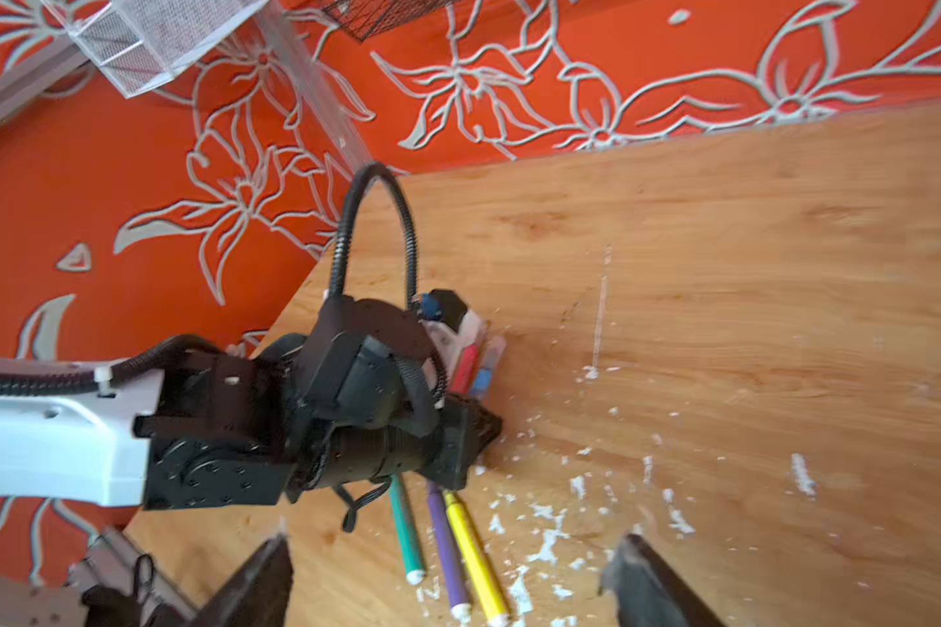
How close are the fingertips to the purple pen at <447, 550>, distance-wise? -> Approx. 12.8 inches.
How far to the side of the end effector does the green pen at <408, 539> lie? -> Left: 1.5 inches.
Along the tool's pointing axis, how far past the tip is the green pen at <408, 539>? -> Approx. 8.3 inches.
